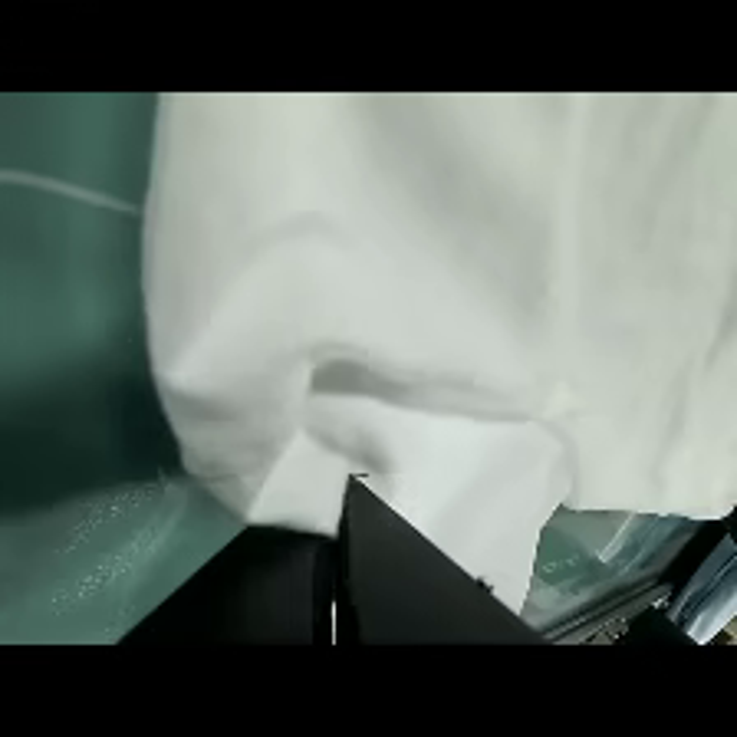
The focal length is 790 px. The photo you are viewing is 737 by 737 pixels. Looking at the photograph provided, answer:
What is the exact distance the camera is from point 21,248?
0.341 feet

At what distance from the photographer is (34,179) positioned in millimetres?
100
